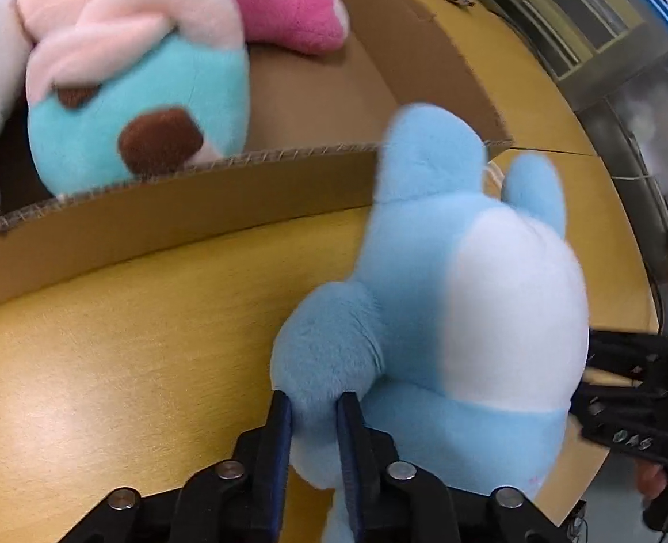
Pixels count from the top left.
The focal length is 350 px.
Given the surface at <74, 315> and the surface at <76, 88>, the farther one from the lens is the surface at <74, 315>.
The surface at <381, 322> appears at a camera distance of 12 centimetres.
The surface at <396, 43> has a depth from the camera of 27 centimetres.
From the lens, the surface at <315, 19> is about 22 centimetres away.
A string stretched from the surface at <331, 230> to the surface at <381, 322> would measure 12 centimetres.
